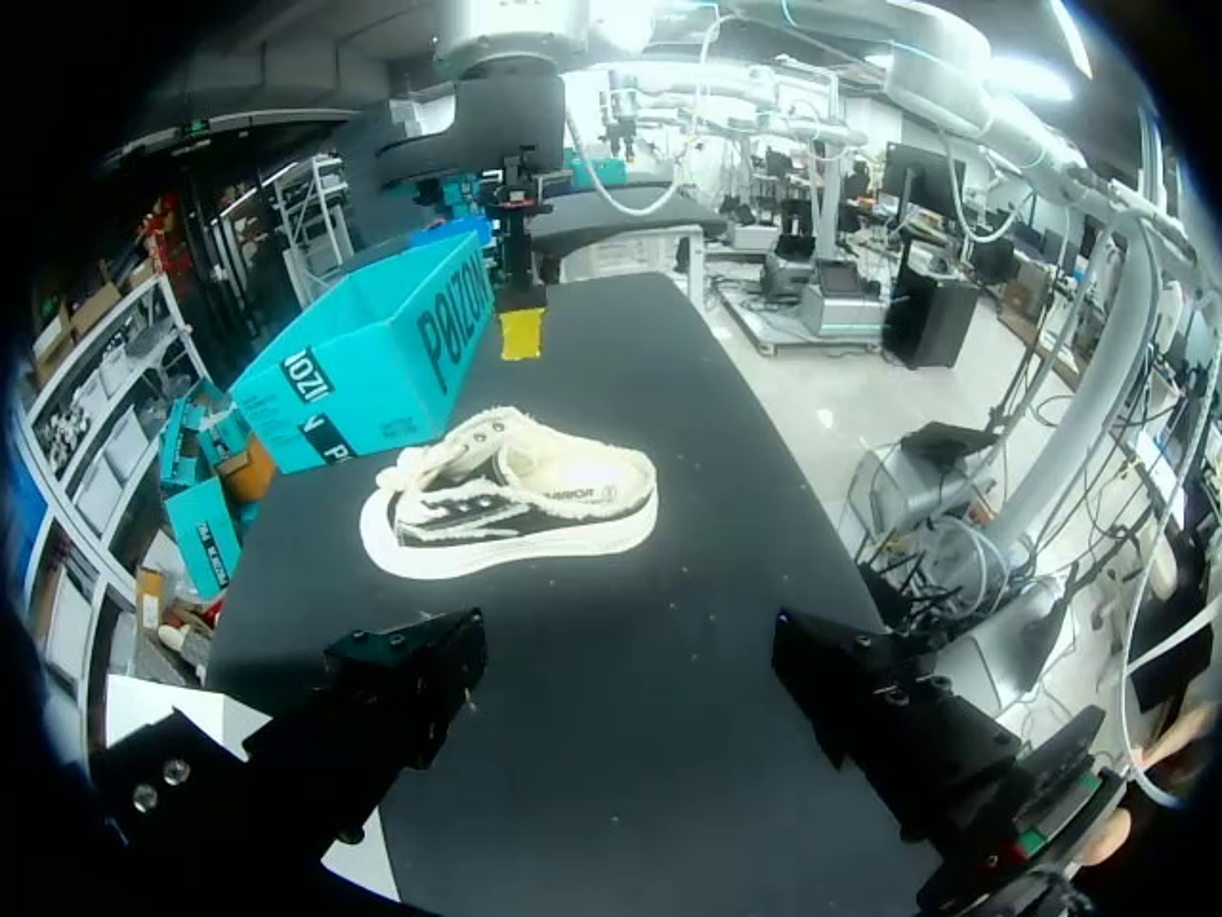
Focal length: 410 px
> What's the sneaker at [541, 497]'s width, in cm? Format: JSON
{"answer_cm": 11.5}
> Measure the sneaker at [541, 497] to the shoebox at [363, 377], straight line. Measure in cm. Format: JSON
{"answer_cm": 26.6}
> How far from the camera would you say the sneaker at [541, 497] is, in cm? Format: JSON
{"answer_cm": 25.7}
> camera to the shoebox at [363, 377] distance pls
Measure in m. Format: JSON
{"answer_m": 0.345}
